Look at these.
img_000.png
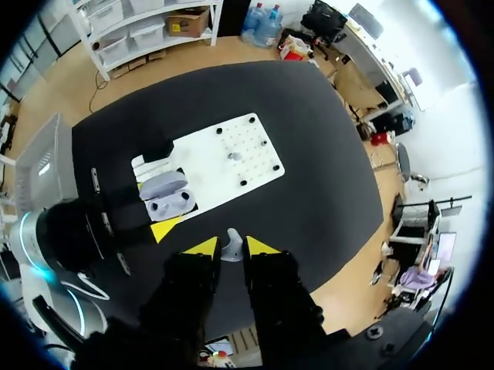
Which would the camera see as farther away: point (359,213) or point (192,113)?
point (359,213)

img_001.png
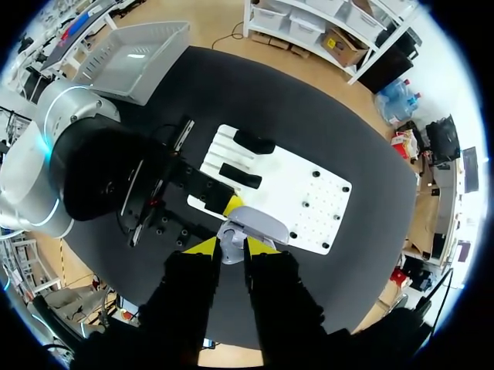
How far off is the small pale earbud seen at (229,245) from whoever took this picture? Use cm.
approximately 11.5 centimetres

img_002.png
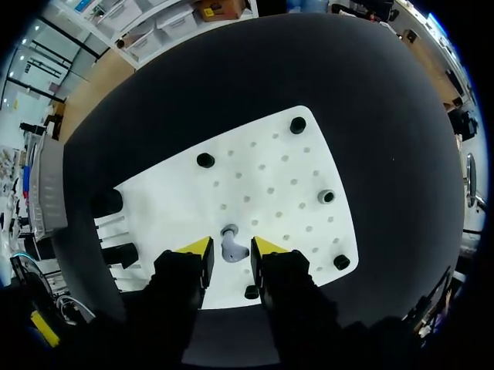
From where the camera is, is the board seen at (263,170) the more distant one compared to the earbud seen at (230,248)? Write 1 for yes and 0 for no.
1

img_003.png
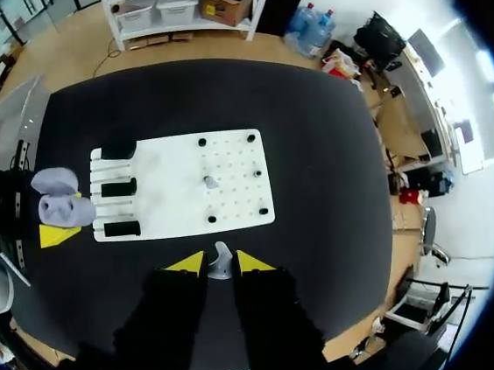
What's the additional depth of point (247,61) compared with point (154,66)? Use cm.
approximately 5.2 centimetres

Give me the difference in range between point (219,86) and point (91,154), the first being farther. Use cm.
approximately 8.5 centimetres

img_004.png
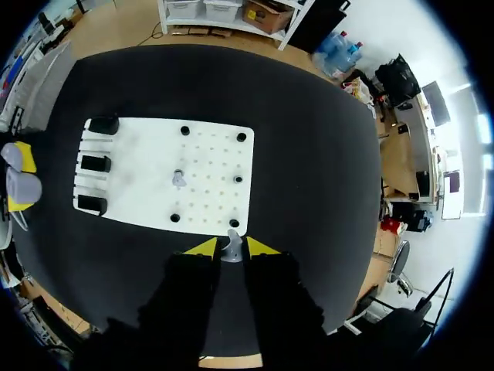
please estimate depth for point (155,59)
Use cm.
approximately 21.8 centimetres

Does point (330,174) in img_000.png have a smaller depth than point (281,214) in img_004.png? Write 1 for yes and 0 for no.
0

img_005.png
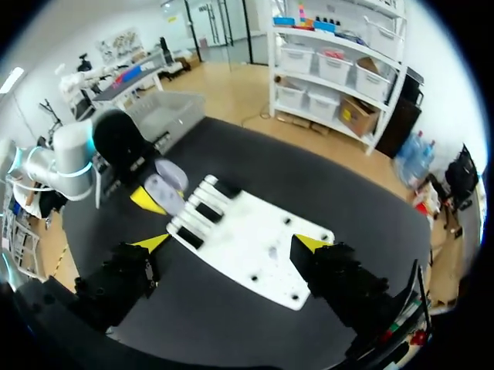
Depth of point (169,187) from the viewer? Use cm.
approximately 15.9 centimetres

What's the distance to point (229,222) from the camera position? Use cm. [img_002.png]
approximately 13.0 centimetres

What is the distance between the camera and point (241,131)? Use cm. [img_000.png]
approximately 34.6 centimetres

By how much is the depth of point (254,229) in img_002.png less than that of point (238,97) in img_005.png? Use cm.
189.9 centimetres

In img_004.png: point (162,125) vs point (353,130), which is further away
point (353,130)

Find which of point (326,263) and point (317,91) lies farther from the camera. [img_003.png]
point (317,91)

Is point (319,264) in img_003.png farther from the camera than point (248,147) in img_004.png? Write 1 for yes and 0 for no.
1

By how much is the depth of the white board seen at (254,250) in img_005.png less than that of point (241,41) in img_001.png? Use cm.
87.1 centimetres

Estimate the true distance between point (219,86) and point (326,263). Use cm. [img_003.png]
approximately 39.6 centimetres

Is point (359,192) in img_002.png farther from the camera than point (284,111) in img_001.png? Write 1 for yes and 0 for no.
0

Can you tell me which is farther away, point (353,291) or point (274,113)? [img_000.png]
point (353,291)

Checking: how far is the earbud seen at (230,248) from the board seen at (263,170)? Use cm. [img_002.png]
approximately 6.5 centimetres

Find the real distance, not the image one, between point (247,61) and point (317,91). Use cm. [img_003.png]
approximately 17.4 centimetres

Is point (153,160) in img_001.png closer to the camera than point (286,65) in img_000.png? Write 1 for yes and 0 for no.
1

